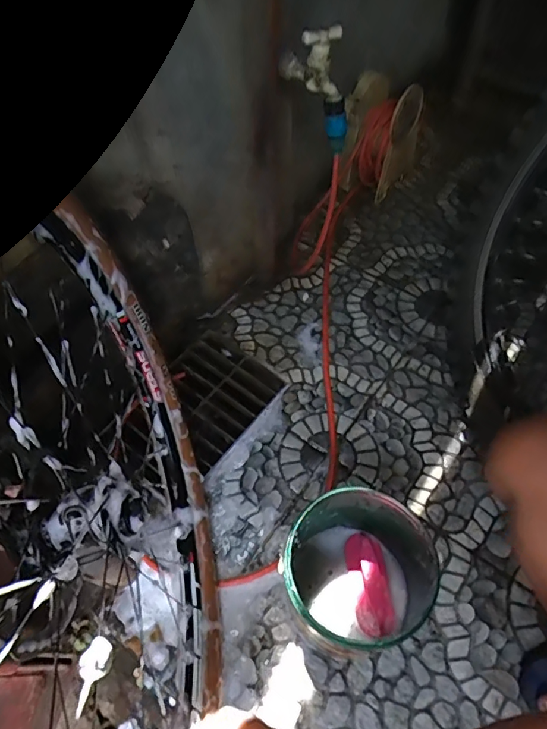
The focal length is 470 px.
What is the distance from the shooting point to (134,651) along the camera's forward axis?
0.648 meters

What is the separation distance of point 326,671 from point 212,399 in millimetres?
458

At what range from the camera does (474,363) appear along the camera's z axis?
787 millimetres

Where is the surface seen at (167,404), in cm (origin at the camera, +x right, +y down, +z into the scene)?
(-15.3, 5.7, 68.1)

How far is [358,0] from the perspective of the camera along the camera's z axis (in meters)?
0.896

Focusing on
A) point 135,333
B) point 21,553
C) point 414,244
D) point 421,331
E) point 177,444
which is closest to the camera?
point 21,553

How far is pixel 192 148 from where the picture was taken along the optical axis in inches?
27.81

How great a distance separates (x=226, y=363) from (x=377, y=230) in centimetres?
49.9

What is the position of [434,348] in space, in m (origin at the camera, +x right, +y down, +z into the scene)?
(0.309, -0.031, 0.903)

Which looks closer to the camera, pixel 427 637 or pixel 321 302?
pixel 427 637

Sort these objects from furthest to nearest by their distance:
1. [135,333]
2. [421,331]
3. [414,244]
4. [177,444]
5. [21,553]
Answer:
[414,244] > [421,331] > [177,444] > [135,333] > [21,553]

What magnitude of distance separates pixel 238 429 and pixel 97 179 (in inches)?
17.99

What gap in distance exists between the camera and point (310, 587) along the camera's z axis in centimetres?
66.5

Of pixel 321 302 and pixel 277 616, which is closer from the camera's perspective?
pixel 277 616

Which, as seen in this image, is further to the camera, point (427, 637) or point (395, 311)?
point (395, 311)

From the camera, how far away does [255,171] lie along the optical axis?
805 mm

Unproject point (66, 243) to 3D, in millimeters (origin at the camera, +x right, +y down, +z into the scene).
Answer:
(-216, -126, 489)

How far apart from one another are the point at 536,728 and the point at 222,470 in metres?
0.538

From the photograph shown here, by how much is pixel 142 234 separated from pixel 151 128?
0.152 meters

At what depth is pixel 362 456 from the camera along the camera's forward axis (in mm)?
794

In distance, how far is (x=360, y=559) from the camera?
25.60 inches

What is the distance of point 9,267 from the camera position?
0.633 m

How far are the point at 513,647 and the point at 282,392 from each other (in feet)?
1.676
